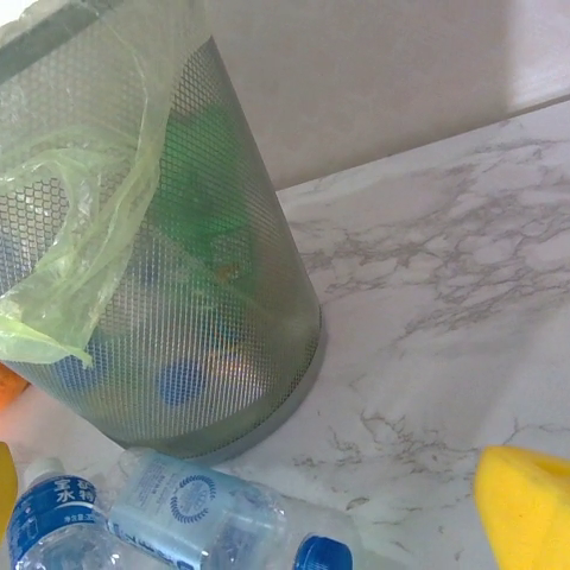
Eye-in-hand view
How far to the side of the end effector does the blue cap seen at (320, 552) lie, in cm? -> 3.7 cm right
So how far away from us is the blue cap seen at (320, 552) in this picture, in cm? -> 23.2 cm
